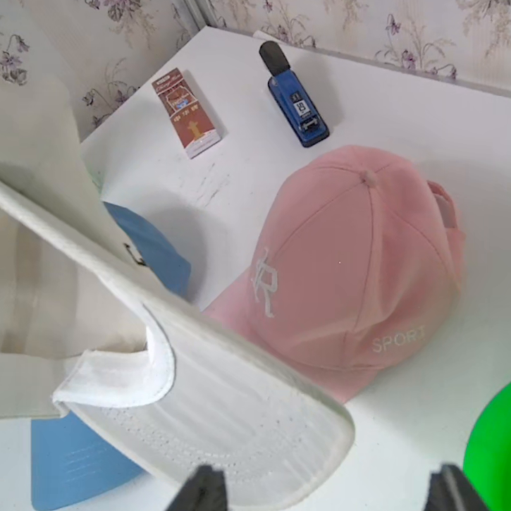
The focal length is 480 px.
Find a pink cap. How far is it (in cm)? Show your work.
Position in the image: (347, 287)
Opposite edges: (269, 212), (440, 324)
Span in pixels = √((440 - 269)² + (324 - 212)²) = 204 px
Physical span ≈ 16.0 cm
Distance from the camera = focal length · physical span / span in pixels = 480 · 16.0 / 204 = 37.6 cm
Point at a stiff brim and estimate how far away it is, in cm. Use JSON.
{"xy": [356, 378], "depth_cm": 37.9}
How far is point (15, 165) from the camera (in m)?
0.13
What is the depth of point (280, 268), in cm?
36.2
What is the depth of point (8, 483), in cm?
43.1
